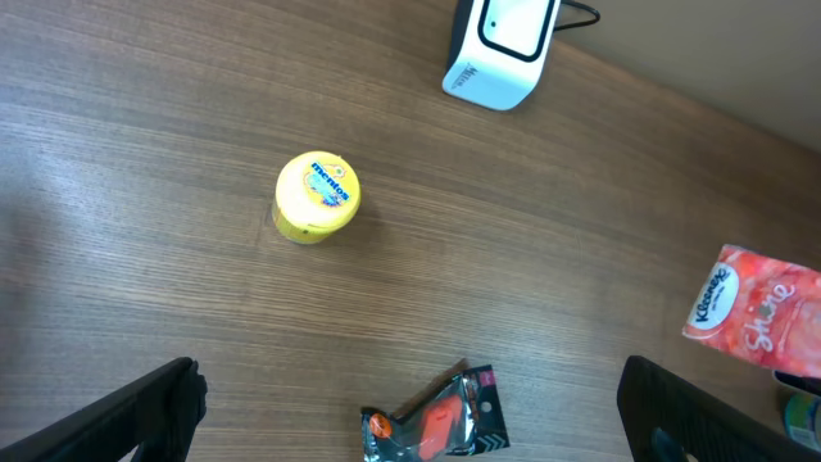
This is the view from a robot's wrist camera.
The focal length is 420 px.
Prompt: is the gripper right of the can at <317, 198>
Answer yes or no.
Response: yes

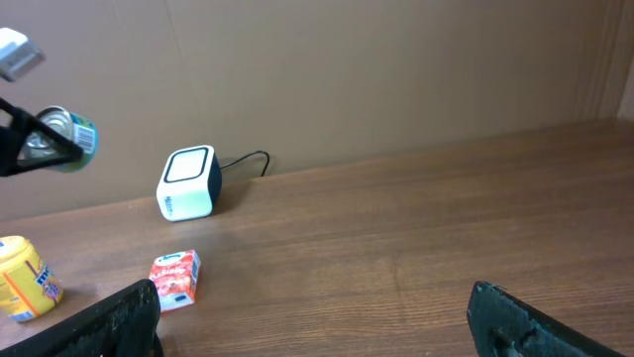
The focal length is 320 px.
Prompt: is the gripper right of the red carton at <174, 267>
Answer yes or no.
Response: yes

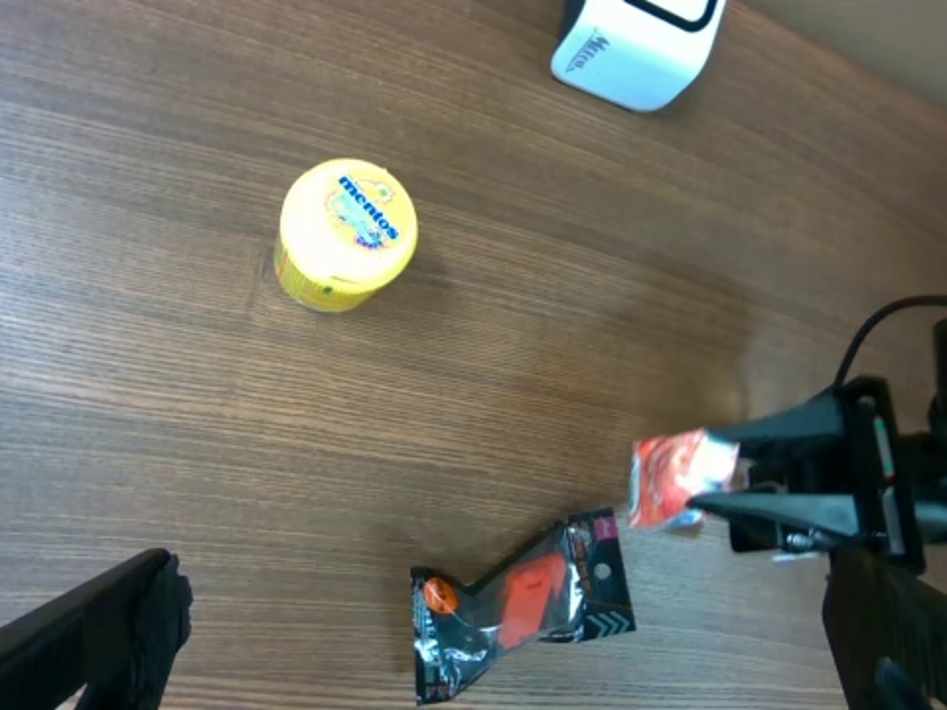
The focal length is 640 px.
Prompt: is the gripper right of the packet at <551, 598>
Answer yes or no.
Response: no

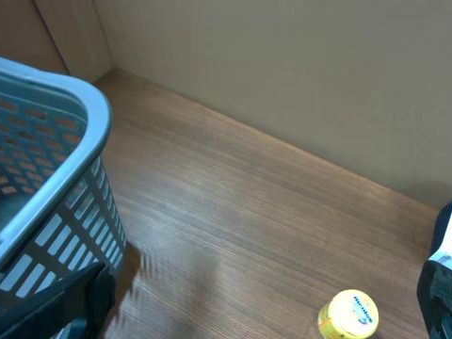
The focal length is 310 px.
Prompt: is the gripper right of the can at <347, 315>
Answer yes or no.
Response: no

